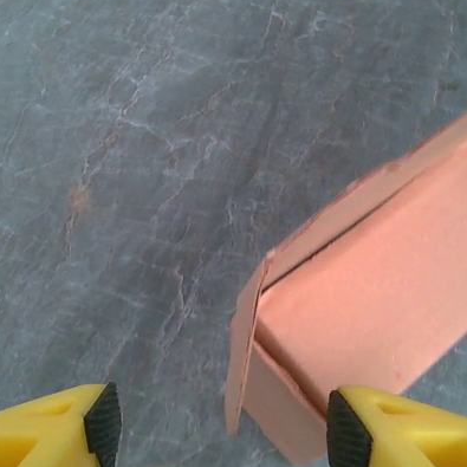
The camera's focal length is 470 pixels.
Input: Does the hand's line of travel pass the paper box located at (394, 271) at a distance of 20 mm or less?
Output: Nope.
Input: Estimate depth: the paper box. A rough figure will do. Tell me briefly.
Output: Roughly 118 mm from the viewpoint.
